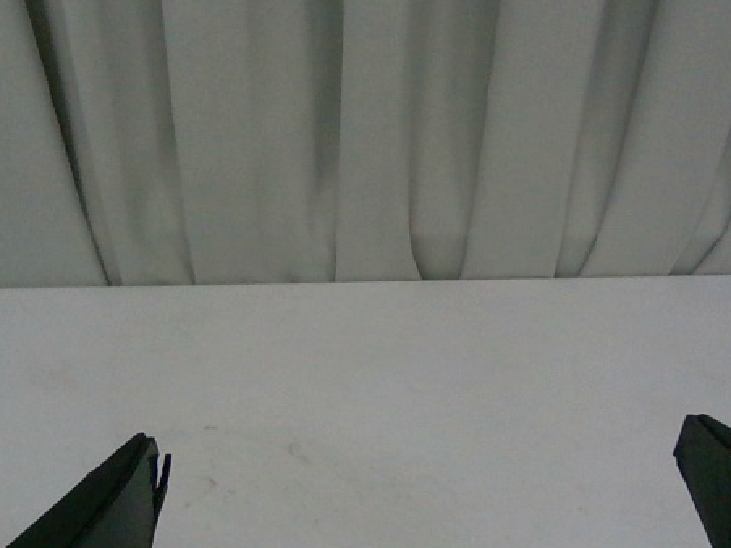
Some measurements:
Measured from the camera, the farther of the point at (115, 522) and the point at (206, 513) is the point at (206, 513).
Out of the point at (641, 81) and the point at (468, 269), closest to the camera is the point at (641, 81).
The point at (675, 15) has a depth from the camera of 0.501 m.
